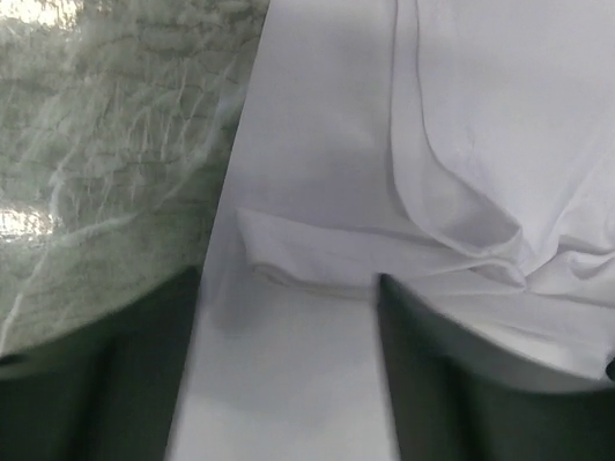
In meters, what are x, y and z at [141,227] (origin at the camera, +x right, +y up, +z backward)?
(-0.060, 0.001, -0.164)

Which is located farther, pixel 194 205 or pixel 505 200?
pixel 505 200

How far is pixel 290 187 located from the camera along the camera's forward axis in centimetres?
17.7

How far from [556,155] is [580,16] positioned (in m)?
0.06

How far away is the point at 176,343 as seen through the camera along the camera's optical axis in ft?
0.45

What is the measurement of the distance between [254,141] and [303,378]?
0.349 ft

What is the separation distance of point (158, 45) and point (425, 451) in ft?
0.46

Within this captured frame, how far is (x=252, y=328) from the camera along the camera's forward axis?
188 mm

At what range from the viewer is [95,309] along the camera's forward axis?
0.552 feet

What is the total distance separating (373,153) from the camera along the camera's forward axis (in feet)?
0.60

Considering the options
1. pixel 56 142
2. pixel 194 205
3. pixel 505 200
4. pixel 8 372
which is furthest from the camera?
pixel 505 200

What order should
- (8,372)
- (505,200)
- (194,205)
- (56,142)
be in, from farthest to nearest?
(505,200) → (194,205) → (56,142) → (8,372)

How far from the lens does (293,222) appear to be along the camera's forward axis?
0.18 meters

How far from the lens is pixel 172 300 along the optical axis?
13.1 cm

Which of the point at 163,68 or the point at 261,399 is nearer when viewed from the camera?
the point at 163,68

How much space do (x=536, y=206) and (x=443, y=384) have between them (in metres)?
0.14

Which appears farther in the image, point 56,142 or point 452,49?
point 452,49

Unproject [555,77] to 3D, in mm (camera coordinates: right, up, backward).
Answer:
(110, 68, -199)

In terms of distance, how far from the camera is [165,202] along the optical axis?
0.536ft

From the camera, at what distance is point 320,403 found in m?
0.20

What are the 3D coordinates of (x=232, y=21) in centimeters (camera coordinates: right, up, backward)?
(-2.5, 7.0, -14.9)

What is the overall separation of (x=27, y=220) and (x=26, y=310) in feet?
0.11

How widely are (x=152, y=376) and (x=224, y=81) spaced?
0.10m
